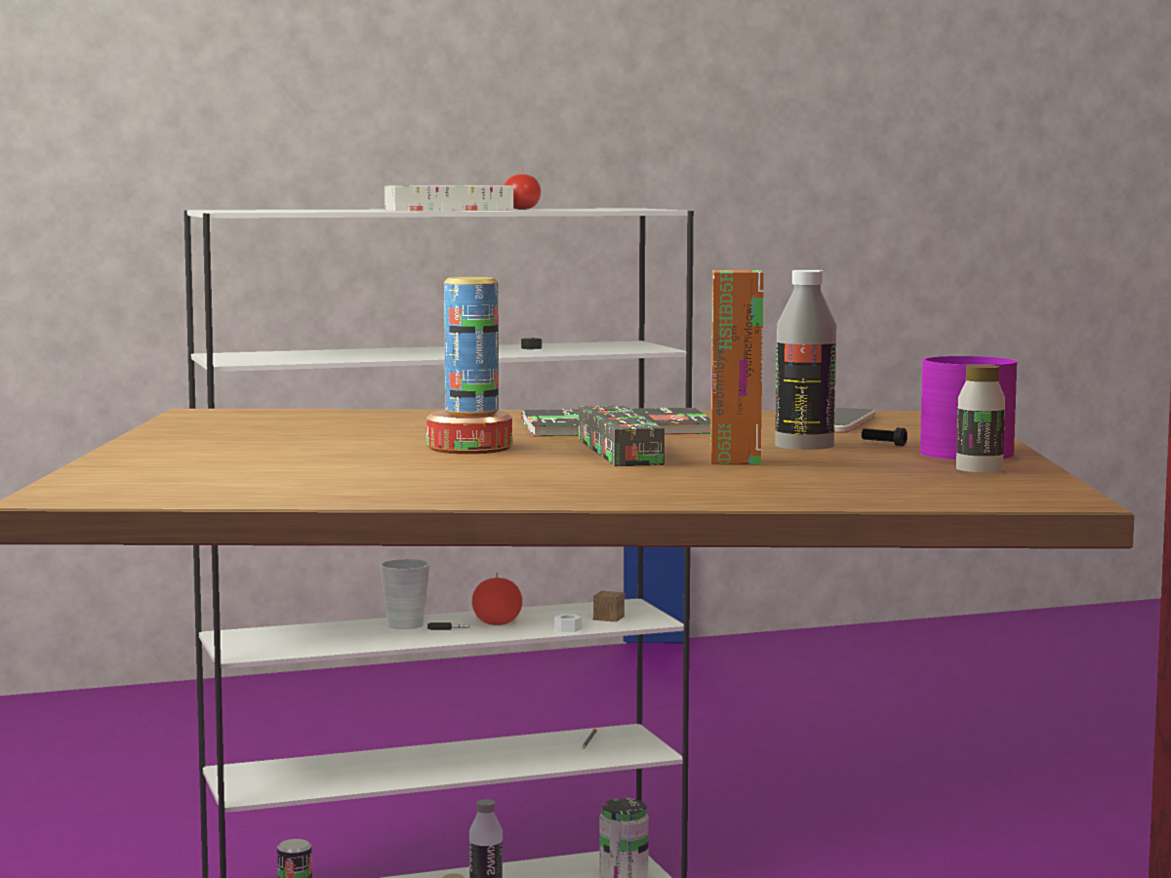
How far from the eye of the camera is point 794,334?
1.86 metres

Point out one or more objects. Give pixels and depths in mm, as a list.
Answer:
- can [471,345]: 1832 mm

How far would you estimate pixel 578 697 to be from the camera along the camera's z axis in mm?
4299

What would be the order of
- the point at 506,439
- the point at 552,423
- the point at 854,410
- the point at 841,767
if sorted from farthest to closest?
1. the point at 841,767
2. the point at 854,410
3. the point at 552,423
4. the point at 506,439

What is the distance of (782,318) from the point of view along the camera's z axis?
1875 millimetres

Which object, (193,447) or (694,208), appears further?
(694,208)

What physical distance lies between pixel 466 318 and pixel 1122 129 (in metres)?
3.67

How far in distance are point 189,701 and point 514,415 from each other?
235.3cm

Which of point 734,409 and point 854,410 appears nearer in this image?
point 734,409

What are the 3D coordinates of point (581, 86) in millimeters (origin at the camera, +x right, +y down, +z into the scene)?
(-11, -854, 4562)

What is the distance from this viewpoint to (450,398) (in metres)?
1.85

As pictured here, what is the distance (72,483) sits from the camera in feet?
5.44

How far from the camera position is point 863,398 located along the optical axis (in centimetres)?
492.5

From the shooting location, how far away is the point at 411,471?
1.73 metres

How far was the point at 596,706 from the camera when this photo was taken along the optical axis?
4.22m

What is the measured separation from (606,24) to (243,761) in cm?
196.1

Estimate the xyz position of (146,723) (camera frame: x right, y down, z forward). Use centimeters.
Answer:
(-95.1, 61.7, 408.7)

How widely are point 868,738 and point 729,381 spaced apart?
93.43 inches
